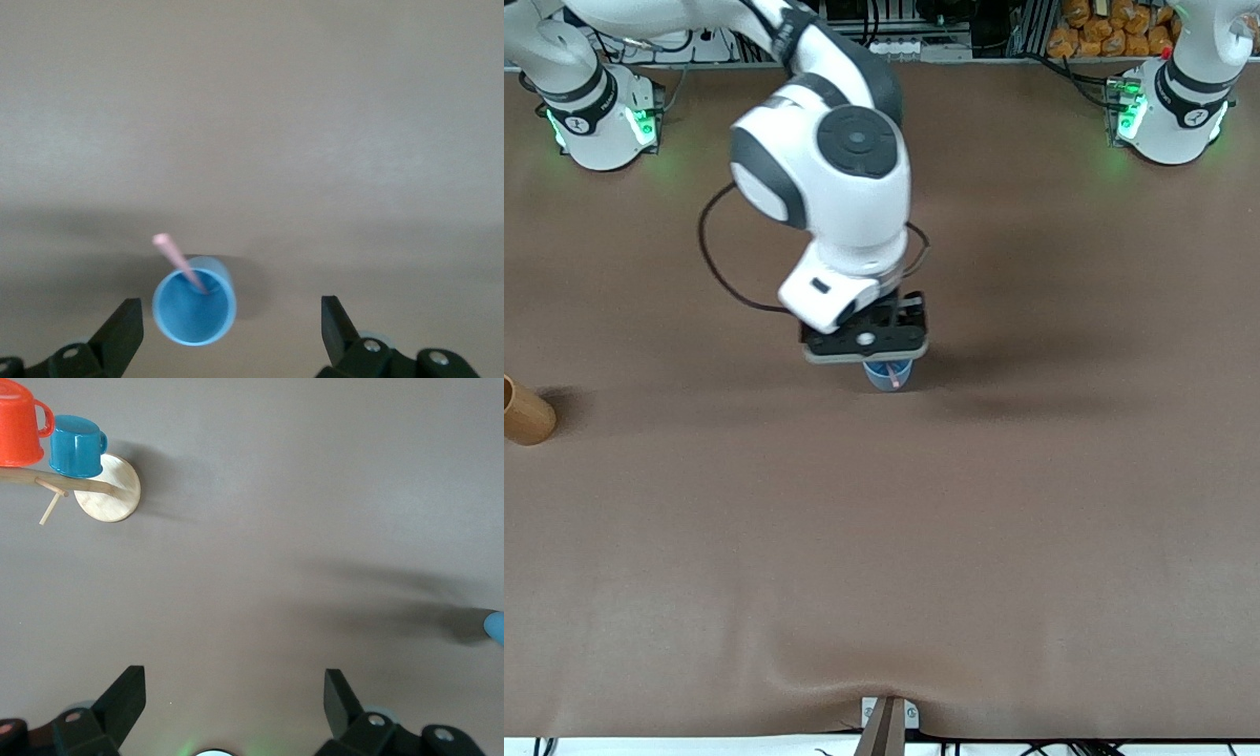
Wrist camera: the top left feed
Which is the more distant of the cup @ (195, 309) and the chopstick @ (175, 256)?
The cup, by depth.
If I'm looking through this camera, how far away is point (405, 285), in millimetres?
Maybe 417 mm.
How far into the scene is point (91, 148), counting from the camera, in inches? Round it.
Around 15 in.
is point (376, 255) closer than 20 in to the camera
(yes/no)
Yes
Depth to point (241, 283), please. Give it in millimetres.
Close to 405 mm.
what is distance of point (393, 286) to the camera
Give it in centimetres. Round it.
Around 42 cm.
